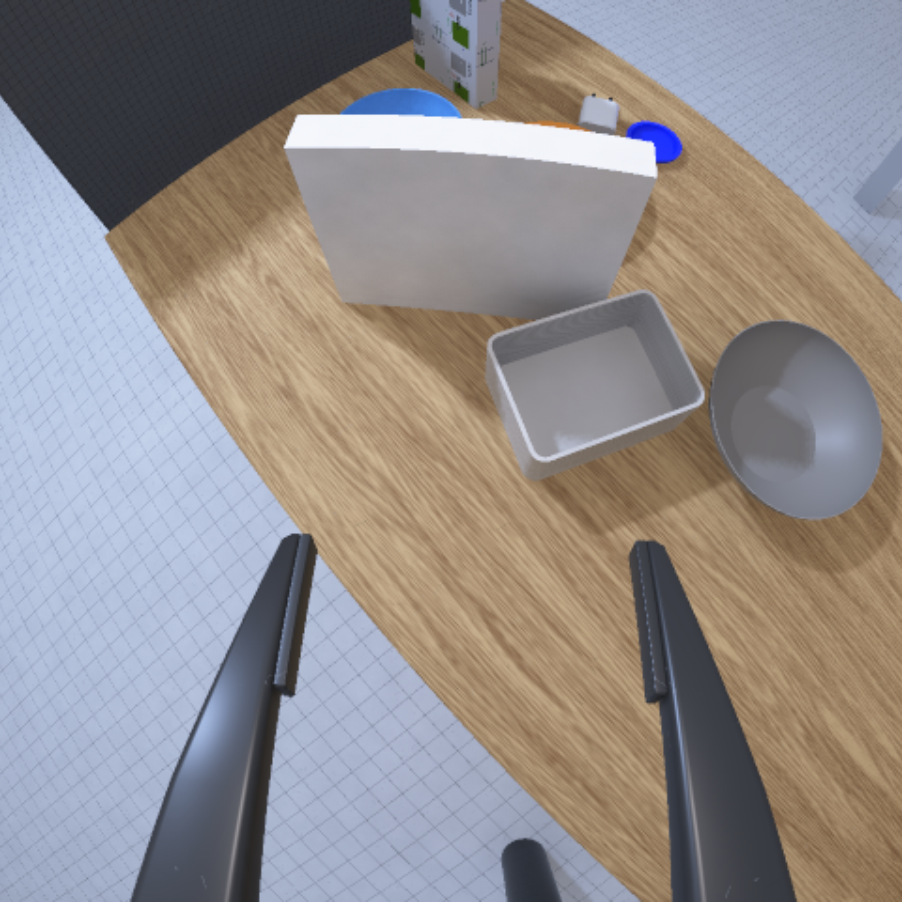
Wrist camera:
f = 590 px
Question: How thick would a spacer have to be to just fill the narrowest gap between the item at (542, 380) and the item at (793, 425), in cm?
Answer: 0.7 centimeters.

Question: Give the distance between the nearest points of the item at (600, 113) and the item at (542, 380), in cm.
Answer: 21.8 centimeters.

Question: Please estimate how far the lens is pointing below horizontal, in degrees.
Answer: 75°.

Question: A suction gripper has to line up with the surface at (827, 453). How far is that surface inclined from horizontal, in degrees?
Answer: 39°.

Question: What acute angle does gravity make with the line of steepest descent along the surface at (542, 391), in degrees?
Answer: 90°.

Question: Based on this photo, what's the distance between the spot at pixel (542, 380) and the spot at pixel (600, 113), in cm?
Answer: 30.3 centimeters.

